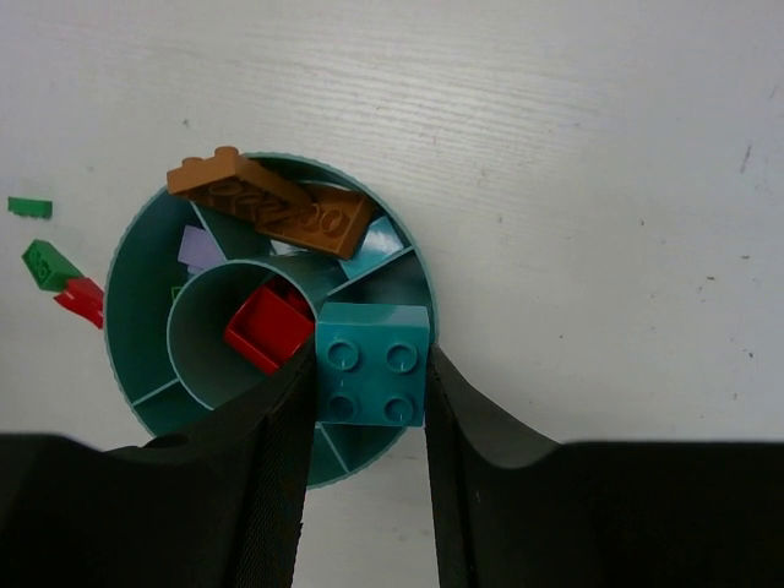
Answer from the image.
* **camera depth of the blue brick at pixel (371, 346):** 13.6 cm
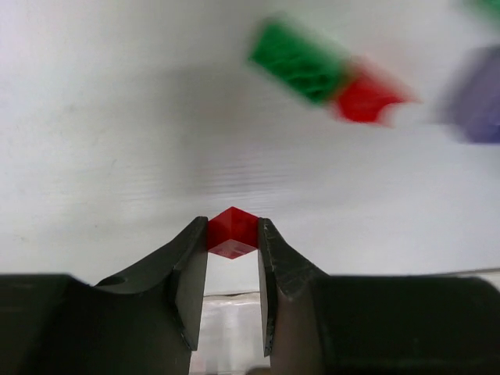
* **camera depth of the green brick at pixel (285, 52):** 10.4 cm
